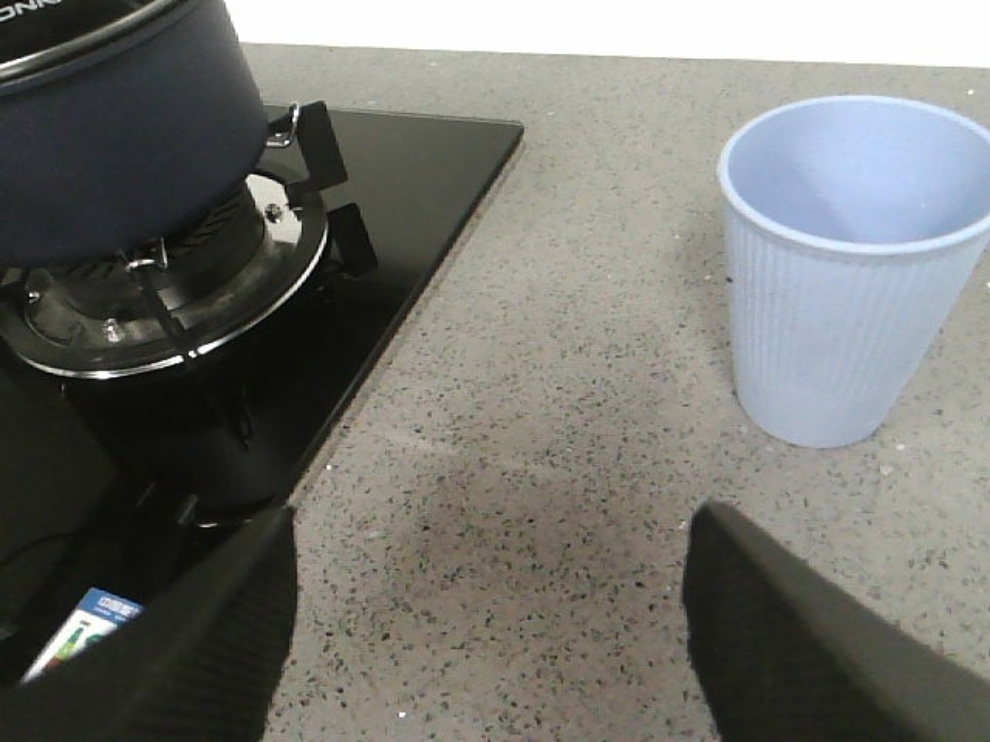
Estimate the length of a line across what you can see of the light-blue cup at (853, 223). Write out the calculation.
Real span ≈ 12.2 cm
Edges: (853, 96), (853, 441)
Span in the image = 441 − 96 = 345 px
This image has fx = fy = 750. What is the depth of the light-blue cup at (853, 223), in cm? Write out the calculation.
Distance = focal length × real span ÷ span in the image = 750 × 12.2 ÷ 345 = 26.5 cm
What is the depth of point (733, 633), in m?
0.098
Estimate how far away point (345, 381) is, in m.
0.344
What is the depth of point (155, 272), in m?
0.360
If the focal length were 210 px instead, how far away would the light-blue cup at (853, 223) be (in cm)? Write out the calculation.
Distance = focal length × real span ÷ span in the image = 210 × 12.2 ÷ 345 = 7.4 cm
